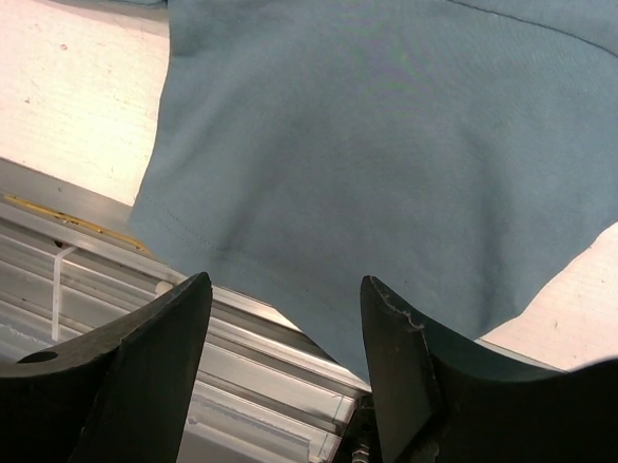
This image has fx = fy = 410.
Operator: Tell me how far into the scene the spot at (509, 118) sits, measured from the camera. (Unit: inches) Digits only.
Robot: 6.9
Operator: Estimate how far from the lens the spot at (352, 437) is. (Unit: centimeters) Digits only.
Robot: 23.8
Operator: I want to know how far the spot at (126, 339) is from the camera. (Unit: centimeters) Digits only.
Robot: 8.6
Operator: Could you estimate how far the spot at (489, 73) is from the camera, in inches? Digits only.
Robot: 6.8
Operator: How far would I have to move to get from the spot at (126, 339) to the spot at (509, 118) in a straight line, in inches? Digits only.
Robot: 6.6
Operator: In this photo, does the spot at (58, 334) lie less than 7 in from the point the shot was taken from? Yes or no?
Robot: no
